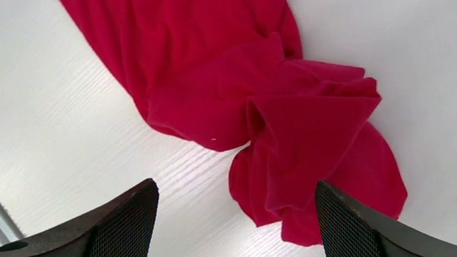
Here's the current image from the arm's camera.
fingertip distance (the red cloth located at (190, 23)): 7.6 in.
